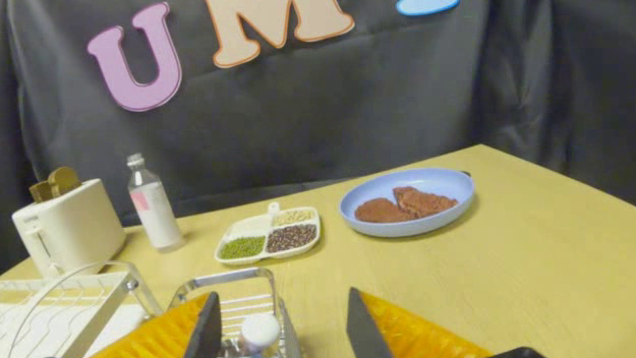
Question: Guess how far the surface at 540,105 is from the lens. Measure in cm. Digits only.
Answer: 71.3

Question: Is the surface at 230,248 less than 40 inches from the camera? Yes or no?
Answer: yes

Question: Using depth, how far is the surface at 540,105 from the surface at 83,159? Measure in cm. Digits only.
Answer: 133.8

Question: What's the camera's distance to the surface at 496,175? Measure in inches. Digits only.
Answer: 21.6

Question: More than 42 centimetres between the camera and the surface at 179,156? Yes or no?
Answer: yes

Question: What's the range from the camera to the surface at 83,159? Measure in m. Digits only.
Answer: 0.859

